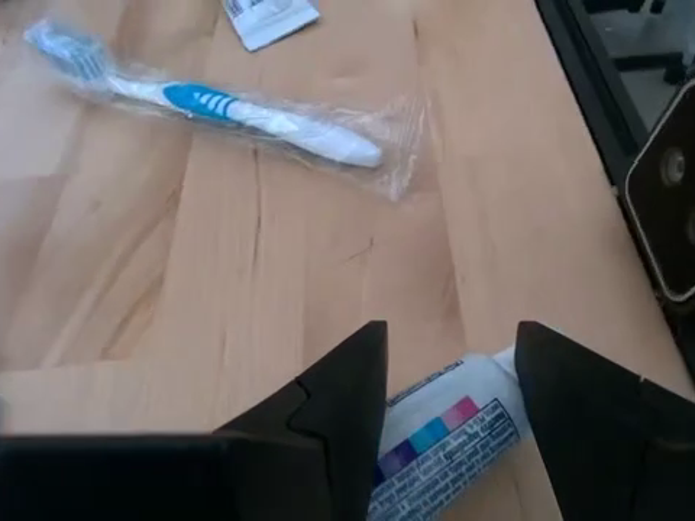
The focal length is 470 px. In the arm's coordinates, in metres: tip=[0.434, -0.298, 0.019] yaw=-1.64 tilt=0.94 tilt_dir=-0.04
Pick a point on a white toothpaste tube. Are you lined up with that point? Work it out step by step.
White toothpaste tube: at (443, 433)
Spot straight below the gripper: (454, 363)
Offset right in the image ≈ -0.003 m
Offset up in the image ≈ -0.018 m
Image right, in the arm's axes = (cos(yaw), sin(yaw)) = (cos(-1.64), sin(-1.64)) = (-0.069, -0.998)
Image up, in the arm's axes = (-sin(yaw), cos(yaw)) = (0.998, -0.069)
Move = offset right × image right + offset up × image up = -0.003 × (-0.069, -0.998) + (-0.018) × (0.998, -0.069) = (-0.018, 0.004) m
Goal = tip + move = (0.434, -0.298) + (-0.018, 0.004) = (0.416, -0.294) m
Distance to move = √((-0.018)² + 0.004²) = 0.018 m
Lined up (within 0.02 m)? 0.018 < 0.02, so yes
